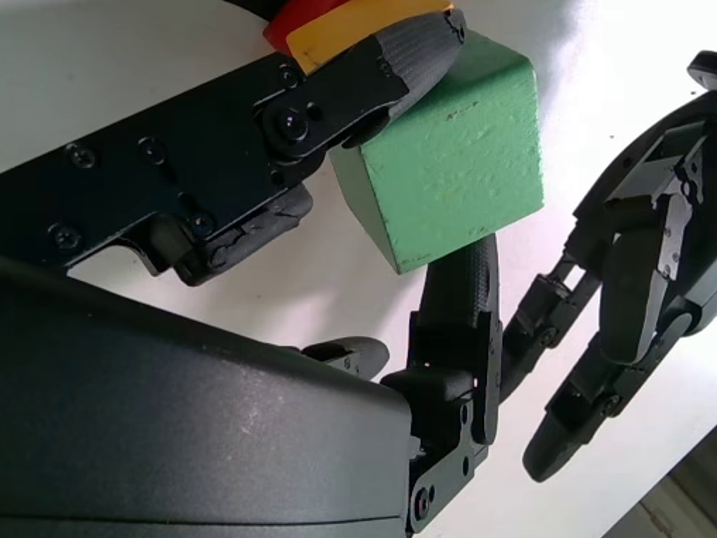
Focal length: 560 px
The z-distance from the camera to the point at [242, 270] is 32 cm.
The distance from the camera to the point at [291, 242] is 32 cm.
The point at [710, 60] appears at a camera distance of 24 cm.
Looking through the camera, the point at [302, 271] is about 34 cm away.
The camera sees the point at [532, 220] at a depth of 37 cm.
